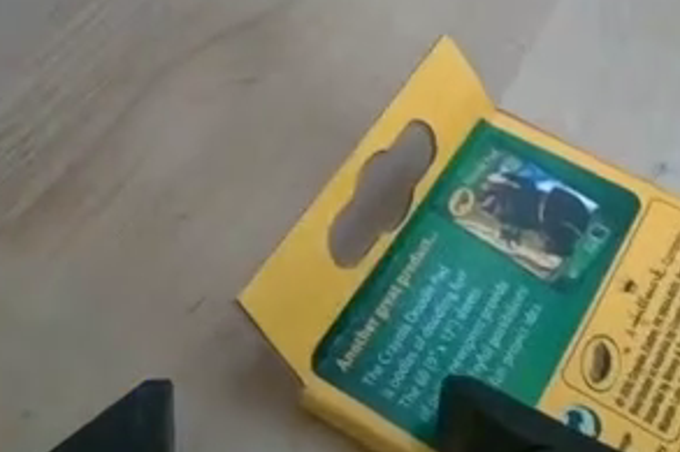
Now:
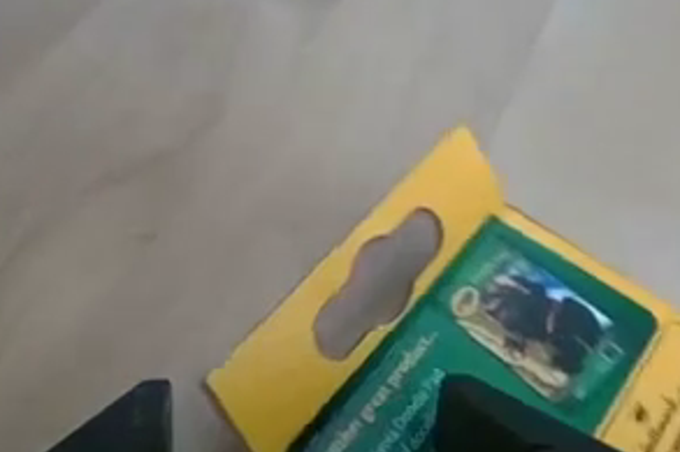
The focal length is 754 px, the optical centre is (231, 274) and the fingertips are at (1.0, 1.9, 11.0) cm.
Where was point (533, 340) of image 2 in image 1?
[527, 230]
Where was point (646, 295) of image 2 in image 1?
[628, 178]
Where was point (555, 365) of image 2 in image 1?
[549, 250]
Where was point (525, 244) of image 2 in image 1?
[514, 143]
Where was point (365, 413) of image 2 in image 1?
[379, 311]
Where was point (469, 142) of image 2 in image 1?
[454, 51]
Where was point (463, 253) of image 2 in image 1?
[456, 158]
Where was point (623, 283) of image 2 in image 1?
[606, 170]
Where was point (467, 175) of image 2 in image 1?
[455, 83]
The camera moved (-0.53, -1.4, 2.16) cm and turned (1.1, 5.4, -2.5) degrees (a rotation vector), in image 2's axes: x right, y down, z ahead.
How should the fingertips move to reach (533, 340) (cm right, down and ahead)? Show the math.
Match in image 1: (527, 230)
Lens distortion: small
With the camera's turn undone = (527, 230) rotated by (-1.1, -5.4, 2.5) degrees = (449, 257)
Shift in x = 449 - 533 = -84 px
Pixels from centre = 449 - 231 = 218 px
Depth = (focal length * move right - pixels from centre * move ahead) / shift = (754 * (-0.53) - 218 * 2.16) / (-84) = (-399.62 - 470.88) / (-84) = -870.5 / (-84) = 10.4 cm
Right of the camera = (x - centre x) * depth / focal length = (533 - 231) * 10.4 / 754 = 4.2 cm
Down from the camera = (y - centre y) * depth / focal length = (340 - 274) * 10.4 / 754 = 0.9 cm
From the fingertips = (right, down, depth) - fingertips = (4.2, 0.9, 10.4) - (1.0, 1.9, 11.0) = (3.2, -1.0, -0.6) cm
Between the fingers? maybe
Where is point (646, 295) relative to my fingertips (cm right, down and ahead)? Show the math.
Match in image 1: (628, 178)
Lens distortion: small
With the camera's turn undone = (628, 178) rotated by (-1.1, -5.4, 2.5) degrees = (544, 212)
Shift in x = 544 - 646 = -102 px
Pixels from centre = 544 - 231 = 313 px
Depth = (focal length * move right - pixels from centre * move ahead) / shift = (754 * (-0.53) - 313 * 2.16) / (-102) = (-399.62 - 676.08) / (-102) = -1075.7 / (-102) = 10.5 cm
Right of the camera = (x - centre x) * depth / focal length = (646 - 231) * 10.5 / 754 = 5.8 cm
Down from the camera = (y - centre y) * depth / focal length = (295 - 274) * 10.5 / 754 = 0.3 cm
From the fingertips = (right, down, depth) - fingertips = (5.8, 0.3, 10.5) - (1.0, 1.9, 11.0) = (4.8, -1.6, -0.5) cm
Between the fingers? maybe
